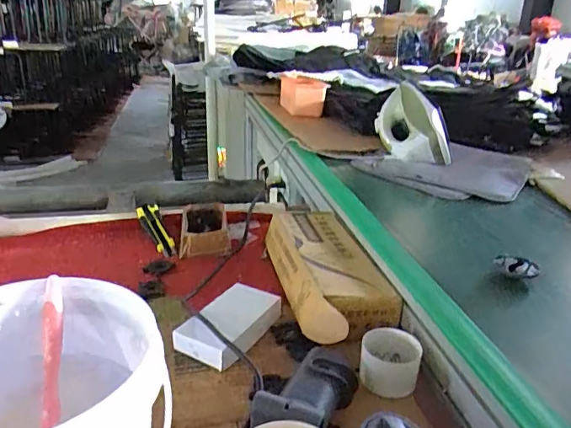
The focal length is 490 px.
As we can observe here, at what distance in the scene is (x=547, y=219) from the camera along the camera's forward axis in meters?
0.890

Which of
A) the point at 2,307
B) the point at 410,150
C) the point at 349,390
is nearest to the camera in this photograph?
the point at 2,307

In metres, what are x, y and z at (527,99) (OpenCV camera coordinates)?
(0.594, -0.280, 1.191)

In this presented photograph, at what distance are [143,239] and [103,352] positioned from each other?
45.8 cm

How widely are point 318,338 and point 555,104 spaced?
3.239 ft

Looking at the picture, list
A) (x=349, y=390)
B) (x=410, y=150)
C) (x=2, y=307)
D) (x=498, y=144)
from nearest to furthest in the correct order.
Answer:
(x=2, y=307)
(x=349, y=390)
(x=410, y=150)
(x=498, y=144)

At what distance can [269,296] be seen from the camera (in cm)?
65.1

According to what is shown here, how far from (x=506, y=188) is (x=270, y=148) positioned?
139.5 centimetres

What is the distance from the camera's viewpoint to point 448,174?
3.454 feet

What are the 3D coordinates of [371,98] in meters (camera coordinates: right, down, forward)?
(0.245, -0.327, 1.379)

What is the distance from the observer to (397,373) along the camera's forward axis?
1.727 ft

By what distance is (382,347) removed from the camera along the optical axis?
1.899 ft

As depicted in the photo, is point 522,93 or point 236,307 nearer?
point 236,307

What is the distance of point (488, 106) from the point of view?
1.204 m

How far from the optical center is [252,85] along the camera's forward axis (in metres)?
2.063

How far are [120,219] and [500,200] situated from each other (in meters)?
0.714

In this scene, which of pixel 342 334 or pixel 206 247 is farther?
pixel 206 247

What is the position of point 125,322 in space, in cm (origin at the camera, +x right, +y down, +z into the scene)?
(-13.3, 9.0, 40.2)

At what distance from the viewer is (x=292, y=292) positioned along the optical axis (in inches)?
26.71

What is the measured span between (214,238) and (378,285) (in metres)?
0.304

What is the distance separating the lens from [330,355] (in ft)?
1.761

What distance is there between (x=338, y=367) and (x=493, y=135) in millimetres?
925

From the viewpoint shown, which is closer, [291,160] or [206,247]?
[206,247]
